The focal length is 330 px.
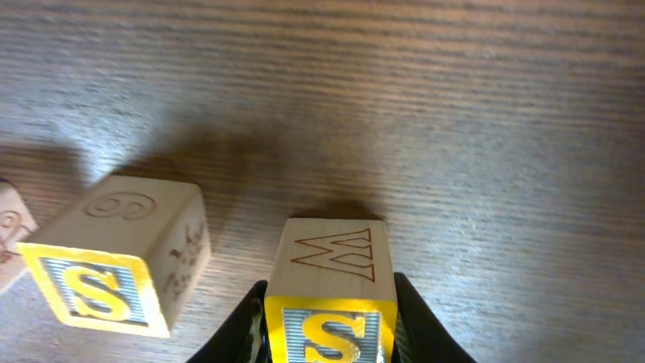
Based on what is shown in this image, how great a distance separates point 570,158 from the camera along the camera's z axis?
0.081m

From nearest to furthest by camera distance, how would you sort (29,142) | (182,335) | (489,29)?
1. (489,29)
2. (29,142)
3. (182,335)

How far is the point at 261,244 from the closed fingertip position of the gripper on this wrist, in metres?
0.025

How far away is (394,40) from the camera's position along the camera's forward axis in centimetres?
7.1

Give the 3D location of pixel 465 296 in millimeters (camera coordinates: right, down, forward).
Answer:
(48, 38, 109)

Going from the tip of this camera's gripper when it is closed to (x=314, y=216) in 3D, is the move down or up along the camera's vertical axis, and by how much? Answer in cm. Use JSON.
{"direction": "up", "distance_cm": 2.4}

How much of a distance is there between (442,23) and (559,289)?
0.091 meters

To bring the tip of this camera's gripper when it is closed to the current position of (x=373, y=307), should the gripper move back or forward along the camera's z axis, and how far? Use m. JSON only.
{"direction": "back", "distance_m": 0.027}

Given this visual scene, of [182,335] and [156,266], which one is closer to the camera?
[156,266]

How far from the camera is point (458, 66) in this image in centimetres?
7.3

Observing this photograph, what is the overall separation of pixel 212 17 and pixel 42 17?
41 mm

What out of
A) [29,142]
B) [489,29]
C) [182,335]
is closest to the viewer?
[489,29]

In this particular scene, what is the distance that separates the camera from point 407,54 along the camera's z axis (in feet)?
0.238

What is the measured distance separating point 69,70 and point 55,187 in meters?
0.041

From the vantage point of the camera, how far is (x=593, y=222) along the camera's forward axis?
9.0 cm

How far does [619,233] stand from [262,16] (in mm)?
111

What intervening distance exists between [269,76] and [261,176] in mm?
28

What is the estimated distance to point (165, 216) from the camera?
8.0cm

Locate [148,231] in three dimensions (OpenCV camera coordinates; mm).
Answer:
(-40, 11, 75)

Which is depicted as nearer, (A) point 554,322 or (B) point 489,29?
(B) point 489,29

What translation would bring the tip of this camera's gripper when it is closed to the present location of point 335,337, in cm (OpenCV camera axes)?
(0.4, 0.1, -2.1)

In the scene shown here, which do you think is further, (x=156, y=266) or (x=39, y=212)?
(x=39, y=212)

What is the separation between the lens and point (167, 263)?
8.0cm

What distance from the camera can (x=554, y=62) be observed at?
0.070 m

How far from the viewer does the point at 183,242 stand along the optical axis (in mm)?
87

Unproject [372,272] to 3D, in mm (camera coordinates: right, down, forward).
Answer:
(11, 21, 75)

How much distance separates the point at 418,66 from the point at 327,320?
0.060 meters
